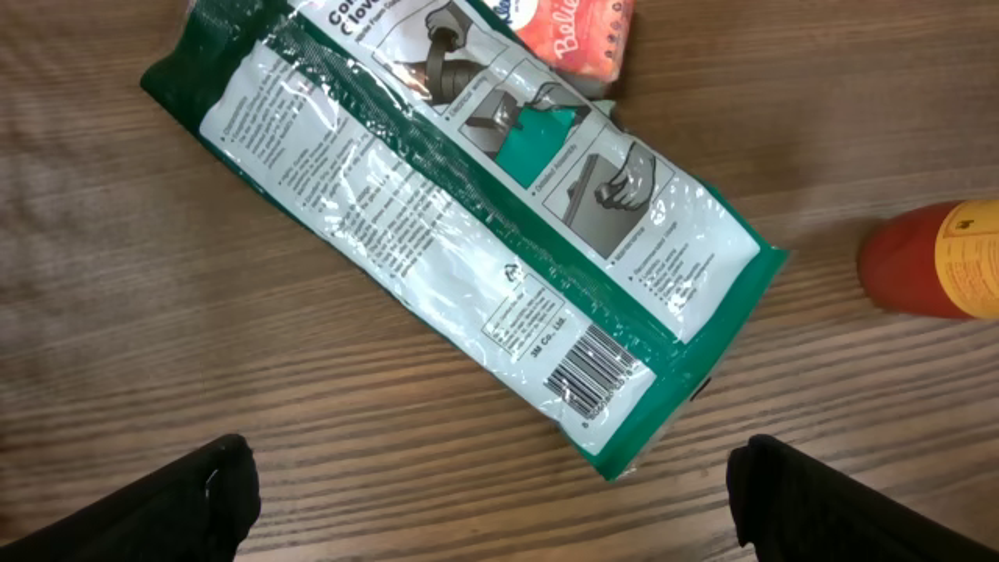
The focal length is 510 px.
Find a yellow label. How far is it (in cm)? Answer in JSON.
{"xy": [970, 228], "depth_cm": 23.2}
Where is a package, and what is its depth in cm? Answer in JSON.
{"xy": [578, 263], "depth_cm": 22.5}
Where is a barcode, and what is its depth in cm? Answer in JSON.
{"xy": [590, 373], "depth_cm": 23.2}
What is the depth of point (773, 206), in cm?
28.6
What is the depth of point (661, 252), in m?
0.229
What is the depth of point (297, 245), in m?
0.249
